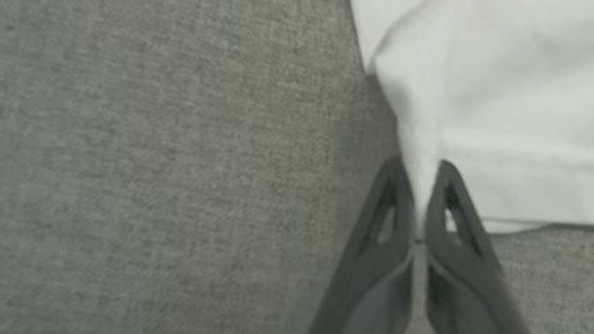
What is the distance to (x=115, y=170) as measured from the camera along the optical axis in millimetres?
108

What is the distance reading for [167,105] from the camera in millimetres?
112

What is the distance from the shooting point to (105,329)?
0.344 feet

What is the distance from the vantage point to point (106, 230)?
0.11m

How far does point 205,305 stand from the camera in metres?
0.11

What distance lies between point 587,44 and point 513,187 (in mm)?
39

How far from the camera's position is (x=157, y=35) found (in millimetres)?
114

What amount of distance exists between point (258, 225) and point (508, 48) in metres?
0.07

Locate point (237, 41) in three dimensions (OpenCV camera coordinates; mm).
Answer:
(-12, -26, 116)

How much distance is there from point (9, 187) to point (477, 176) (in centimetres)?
9.2

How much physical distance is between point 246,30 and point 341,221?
0.147 feet

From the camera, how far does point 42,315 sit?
10.4 centimetres

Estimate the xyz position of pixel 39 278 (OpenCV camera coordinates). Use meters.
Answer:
(-0.044, 0.019, 0.105)

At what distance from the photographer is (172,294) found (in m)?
0.11

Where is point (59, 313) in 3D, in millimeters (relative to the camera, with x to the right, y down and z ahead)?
(-41, 26, 104)

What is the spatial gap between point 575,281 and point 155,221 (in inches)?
3.59

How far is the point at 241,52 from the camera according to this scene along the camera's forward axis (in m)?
0.12
